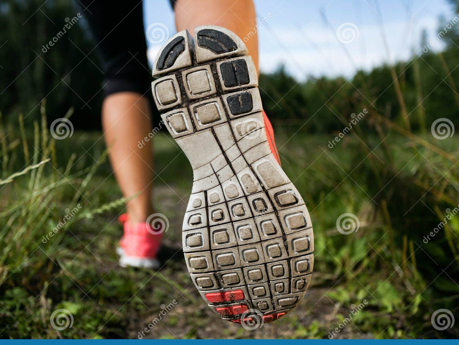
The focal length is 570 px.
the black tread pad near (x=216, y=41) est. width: 2.2 cm
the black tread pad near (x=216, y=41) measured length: 4.2 cm
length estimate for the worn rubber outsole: 30.1 cm
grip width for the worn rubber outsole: 9.4 cm
